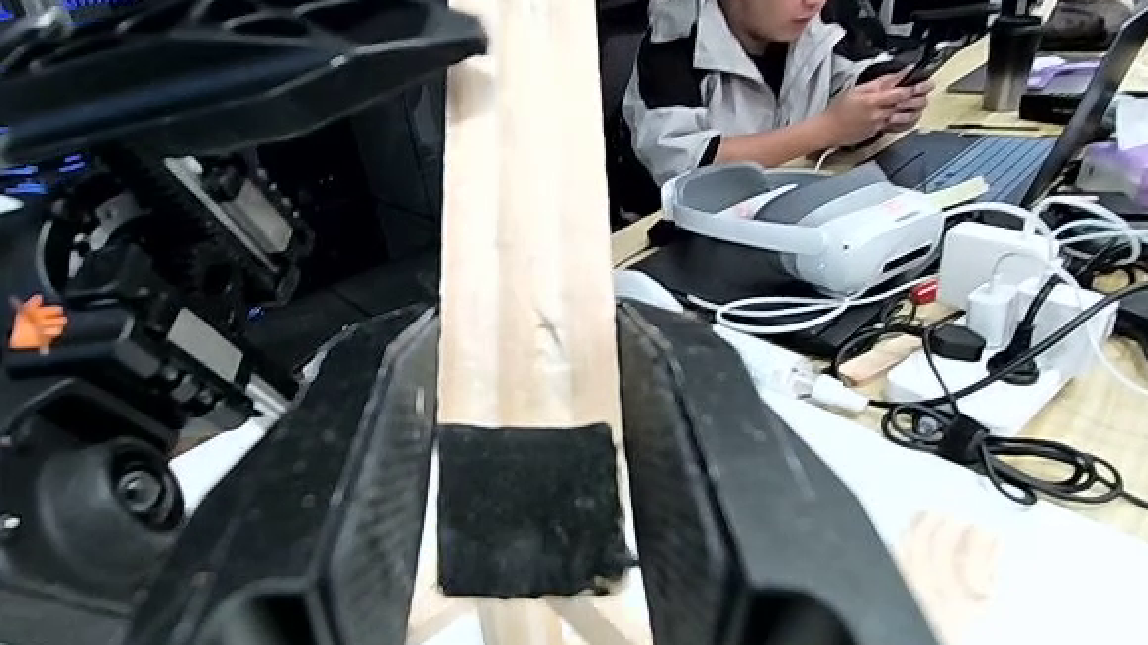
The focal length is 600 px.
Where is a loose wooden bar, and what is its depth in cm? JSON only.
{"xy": [513, 127], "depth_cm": 11.2}
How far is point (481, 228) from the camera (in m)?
0.10
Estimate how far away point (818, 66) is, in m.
1.11
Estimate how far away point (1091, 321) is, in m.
0.45
